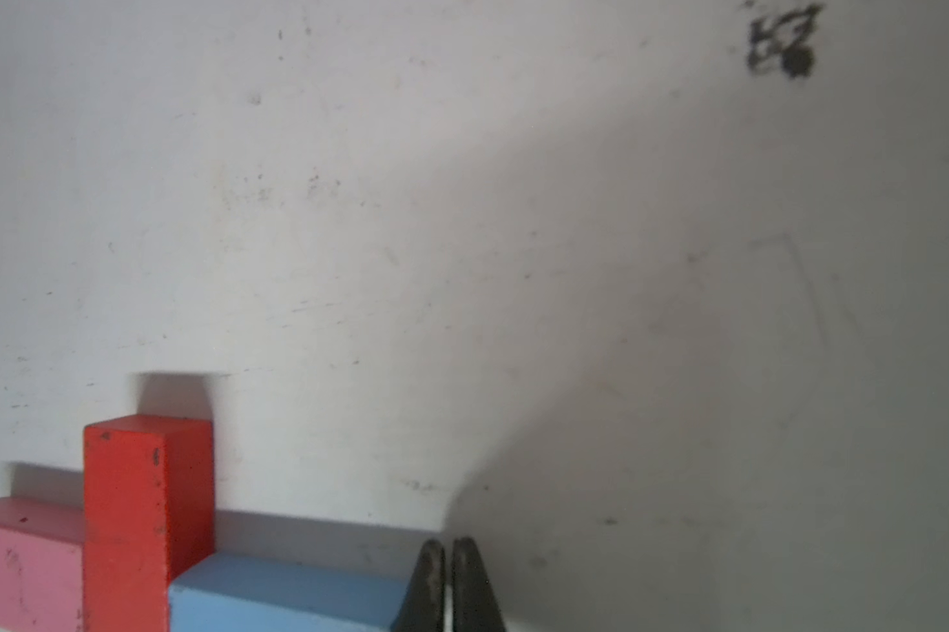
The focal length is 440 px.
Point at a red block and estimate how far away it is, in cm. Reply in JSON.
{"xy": [147, 455], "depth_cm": 10.7}
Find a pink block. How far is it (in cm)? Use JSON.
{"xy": [14, 538], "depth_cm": 12.4}
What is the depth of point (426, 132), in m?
0.099
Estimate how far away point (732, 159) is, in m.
0.081
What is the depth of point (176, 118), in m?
0.121
